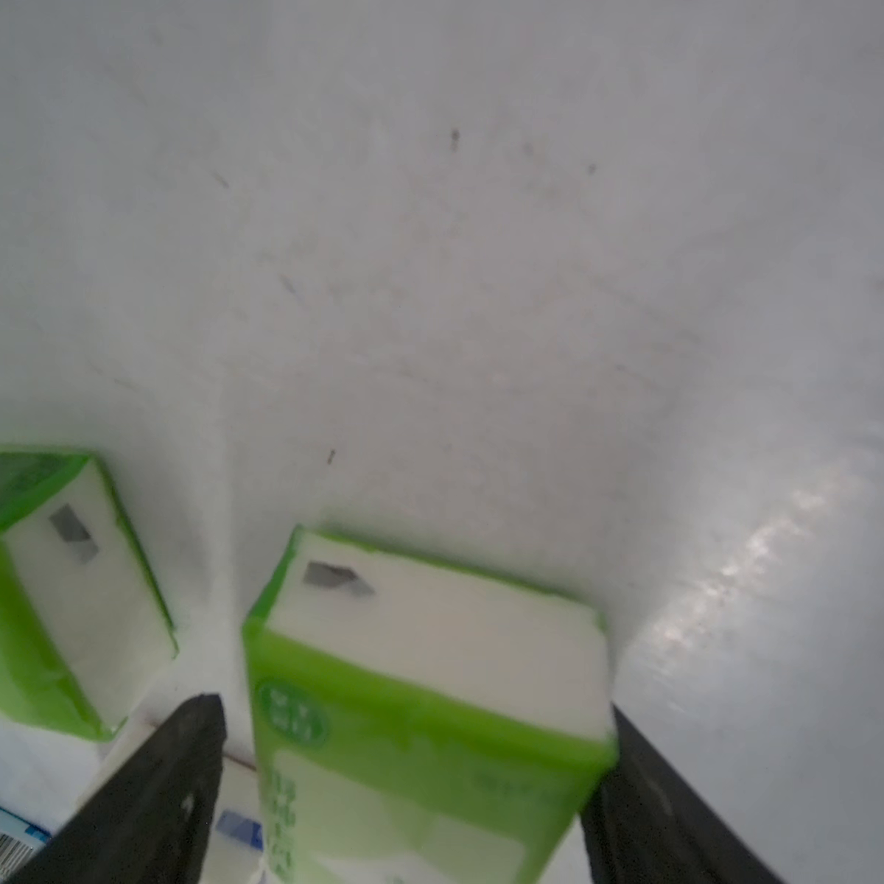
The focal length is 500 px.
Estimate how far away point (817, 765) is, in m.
0.085
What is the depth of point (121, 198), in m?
0.071
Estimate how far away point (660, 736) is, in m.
0.092
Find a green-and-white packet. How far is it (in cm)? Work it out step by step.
Pixel: (427, 687)
Endpoints: (250, 704), (611, 704)
Span in the image = 611 - 250 = 361 px
Real span ~ 5.1 cm
Distance from the camera = focal length * real span / span in the image = 500 * 5.1 / 361 = 7.1 cm
